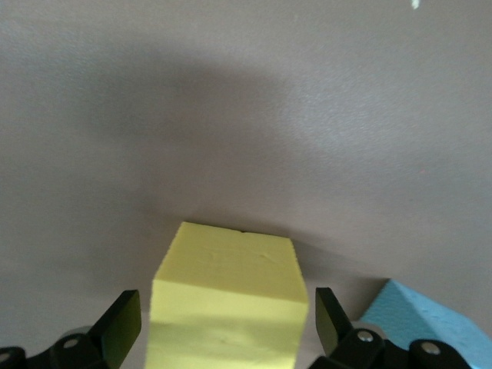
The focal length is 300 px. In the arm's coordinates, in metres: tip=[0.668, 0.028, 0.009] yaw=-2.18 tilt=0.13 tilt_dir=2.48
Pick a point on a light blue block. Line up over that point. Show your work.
Light blue block: pixel (423, 327)
Where the gripper would land: (228, 294)
Gap right in the image: about 0.096 m
Gap up in the image: about -0.005 m
Image right, in the arm's axes = (cos(yaw), sin(yaw)) = (cos(-2.18), sin(-2.18)) = (-0.572, -0.820)
Image up, in the arm's axes = (-sin(yaw), cos(yaw)) = (0.820, -0.572)
Move = gap right * image right + gap up * image up = 0.096 * (-0.572, -0.820) + (-0.005) * (0.820, -0.572) = (-0.059, -0.076) m
Goal = tip + move = (0.668, 0.028) + (-0.059, -0.076) = (0.609, -0.048) m
Distance to move = sqrt((-0.059)^2 + (-0.076)^2) = 0.096 m
Lined up to begin with (within 0.02 m)? 0.096 >= 0.02, so no
